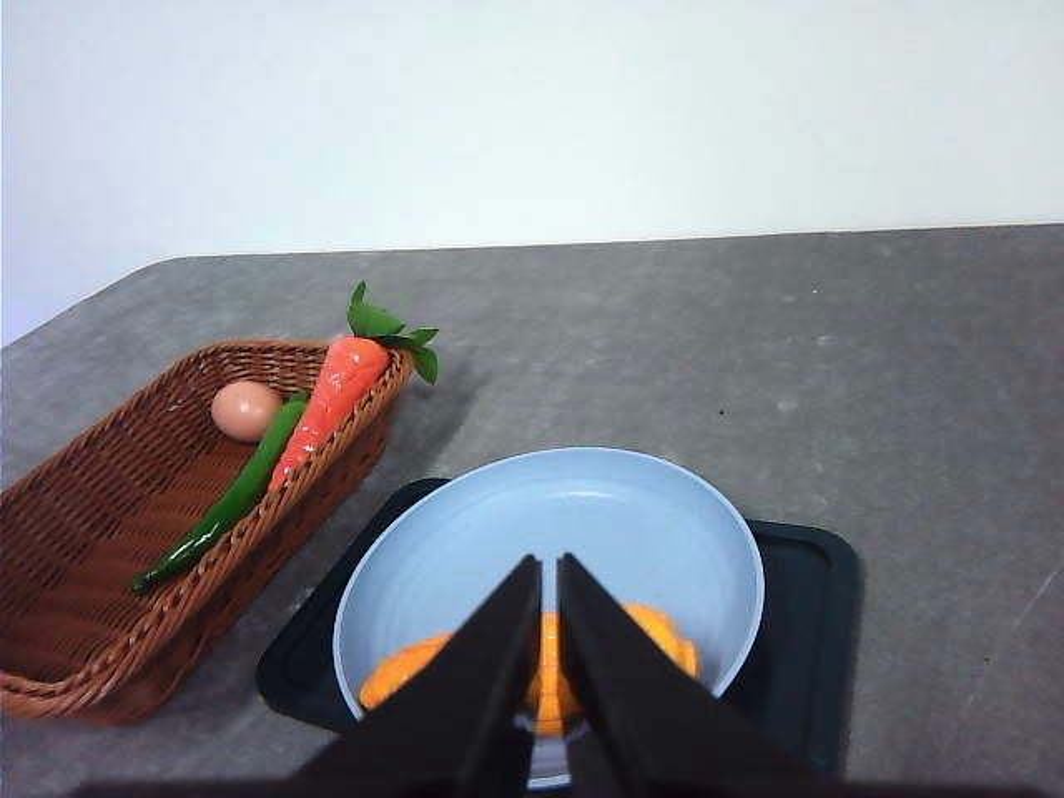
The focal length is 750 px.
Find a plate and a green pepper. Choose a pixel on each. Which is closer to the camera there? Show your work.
Plate: at (659, 536), depth ≈ 38.1 cm
Green pepper: at (245, 491), depth ≈ 44.6 cm
Compare the depths: 38.1 < 44.6
Closer: plate
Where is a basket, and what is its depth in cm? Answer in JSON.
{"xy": [117, 665], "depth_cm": 31.5}
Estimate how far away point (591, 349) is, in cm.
58.3
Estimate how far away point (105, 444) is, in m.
0.494
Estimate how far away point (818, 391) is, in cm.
48.2
